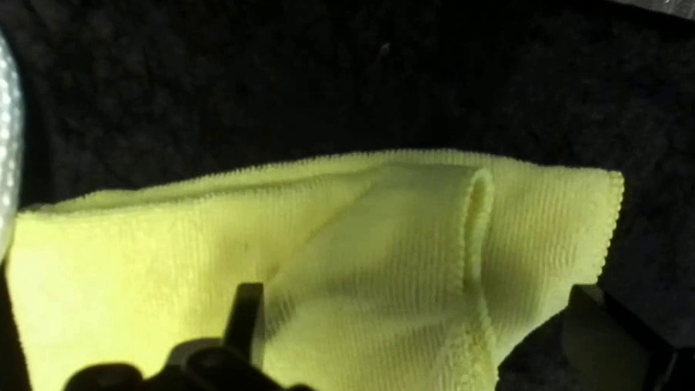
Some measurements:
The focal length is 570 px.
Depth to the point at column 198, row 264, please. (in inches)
That's 6.9 in.
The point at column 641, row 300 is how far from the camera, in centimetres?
It's roughly 20.9 cm from the lens.
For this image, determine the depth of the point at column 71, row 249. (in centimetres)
The camera is 16.9 cm from the point at column 71, row 249.
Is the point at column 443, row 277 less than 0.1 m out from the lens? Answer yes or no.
No
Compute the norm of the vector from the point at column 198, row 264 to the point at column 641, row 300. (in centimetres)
It's about 15.7 cm.
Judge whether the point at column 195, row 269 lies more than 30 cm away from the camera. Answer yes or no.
No
